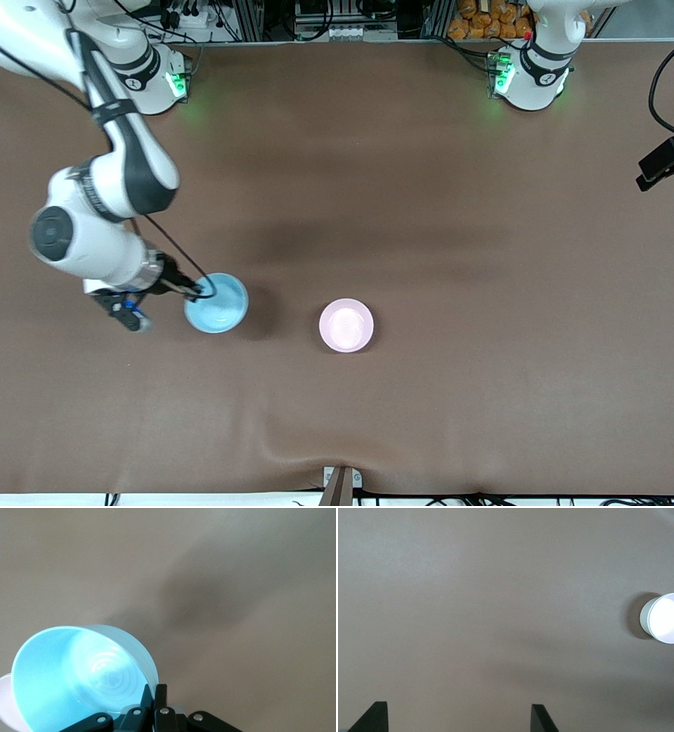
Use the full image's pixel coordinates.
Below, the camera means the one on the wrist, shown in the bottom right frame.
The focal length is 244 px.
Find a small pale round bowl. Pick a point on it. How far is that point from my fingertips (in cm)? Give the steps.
Where the fingertips would meet: pixel (459, 718), depth ≈ 16.4 cm
Small pale round bowl: pixel (660, 618), depth ≈ 59.7 cm
Ahead = object depth − fingertip depth = 59.7 − 16.4 = 43.3 cm
Right of the fingertips ≈ 47.1 cm
Down from the fingertips ≈ -7.9 cm
Straight-line distance = √(ahead² + right² + down²) = √(43.3² + 47.1² + (-7.9)²) = 64.5 cm
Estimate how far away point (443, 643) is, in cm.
62.4
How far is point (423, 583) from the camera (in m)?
0.60
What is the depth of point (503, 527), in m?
0.59
